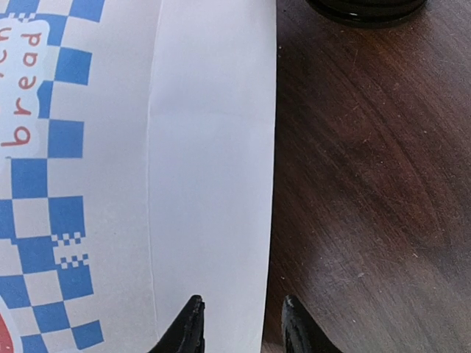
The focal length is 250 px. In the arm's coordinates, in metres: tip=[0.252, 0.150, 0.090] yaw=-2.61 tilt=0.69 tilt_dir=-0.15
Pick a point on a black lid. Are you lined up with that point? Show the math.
Black lid: at (354, 12)
Spot straight below the gripper: (308, 253)
Offset right in the picture ≈ 0.044 m
Offset up in the picture ≈ 0.150 m
Picture right, in the arm's axes = (cos(yaw), sin(yaw)) = (cos(-2.61), sin(-2.61)) = (-0.862, -0.507)
Picture up, in the arm's axes = (-sin(yaw), cos(yaw)) = (0.507, -0.862)
Move = offset right · picture right + offset up · picture up = 0.044 · (-0.862, -0.507) + 0.150 · (0.507, -0.862) = (0.038, -0.152) m
Target = tip + move = (0.252, 0.150) + (0.038, -0.152) = (0.290, -0.002) m
Distance to move = √(0.038² + (-0.152)²) = 0.157 m
Lined up (within 0.02 m)? 0.157 ≥ 0.02, so no
